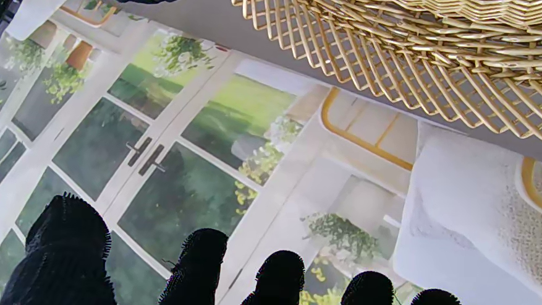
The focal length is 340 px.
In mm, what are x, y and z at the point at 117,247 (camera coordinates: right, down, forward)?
(-287, 176, 591)

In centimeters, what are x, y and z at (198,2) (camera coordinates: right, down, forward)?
(-12.9, -26.1, 60.2)

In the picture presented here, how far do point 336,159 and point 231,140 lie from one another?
0.190m

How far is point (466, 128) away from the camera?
0.494m

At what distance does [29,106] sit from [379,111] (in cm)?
84.7

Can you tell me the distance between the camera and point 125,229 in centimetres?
60.1

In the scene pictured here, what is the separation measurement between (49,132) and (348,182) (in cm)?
70.2

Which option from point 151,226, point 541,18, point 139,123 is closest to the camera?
point 541,18

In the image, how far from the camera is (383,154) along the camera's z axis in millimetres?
525

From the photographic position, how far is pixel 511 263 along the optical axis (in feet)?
1.422

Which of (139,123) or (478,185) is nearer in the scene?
(478,185)

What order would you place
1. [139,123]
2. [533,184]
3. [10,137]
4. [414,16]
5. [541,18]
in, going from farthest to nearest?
[10,137] > [139,123] > [533,184] > [414,16] > [541,18]

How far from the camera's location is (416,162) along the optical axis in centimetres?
50.8

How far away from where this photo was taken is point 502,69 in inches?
10.89

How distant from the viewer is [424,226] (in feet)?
1.554

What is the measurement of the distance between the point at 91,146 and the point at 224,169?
0.338m

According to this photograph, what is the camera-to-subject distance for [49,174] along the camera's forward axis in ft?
2.333

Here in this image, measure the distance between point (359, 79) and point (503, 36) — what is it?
0.109 metres

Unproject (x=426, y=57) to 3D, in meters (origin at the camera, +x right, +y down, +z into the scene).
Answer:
(0.127, -0.077, 0.303)

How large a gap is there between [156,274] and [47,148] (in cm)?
44.3

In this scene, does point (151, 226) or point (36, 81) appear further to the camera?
point (36, 81)

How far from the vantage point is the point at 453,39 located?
11.38 inches
